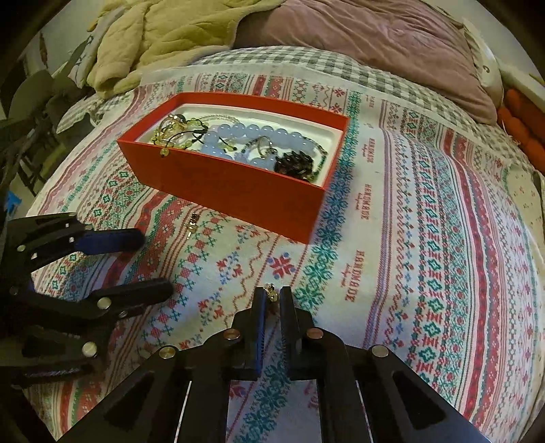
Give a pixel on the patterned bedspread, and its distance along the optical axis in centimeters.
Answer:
(426, 239), 14.1 centimeters

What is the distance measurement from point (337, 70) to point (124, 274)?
411 millimetres

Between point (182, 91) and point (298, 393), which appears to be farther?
point (182, 91)

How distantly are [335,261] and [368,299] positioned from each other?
0.035 metres

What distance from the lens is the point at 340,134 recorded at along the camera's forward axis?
149 mm

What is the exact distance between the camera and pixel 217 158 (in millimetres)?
110

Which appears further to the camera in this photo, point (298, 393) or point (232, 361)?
point (298, 393)

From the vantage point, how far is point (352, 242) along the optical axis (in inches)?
5.72

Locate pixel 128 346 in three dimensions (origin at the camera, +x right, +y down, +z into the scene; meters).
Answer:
(-0.100, 0.073, 0.106)

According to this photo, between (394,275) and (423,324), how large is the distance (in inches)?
1.68

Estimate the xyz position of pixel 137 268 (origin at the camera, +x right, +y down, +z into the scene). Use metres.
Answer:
(-0.103, 0.022, 0.135)

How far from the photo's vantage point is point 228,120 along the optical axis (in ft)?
0.544

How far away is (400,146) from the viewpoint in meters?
0.193

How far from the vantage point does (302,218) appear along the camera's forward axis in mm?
124

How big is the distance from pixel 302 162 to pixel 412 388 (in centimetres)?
12.5

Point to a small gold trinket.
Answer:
(271, 292)

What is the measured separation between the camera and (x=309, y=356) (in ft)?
0.238

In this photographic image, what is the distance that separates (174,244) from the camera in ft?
0.471

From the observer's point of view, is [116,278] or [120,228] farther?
[120,228]
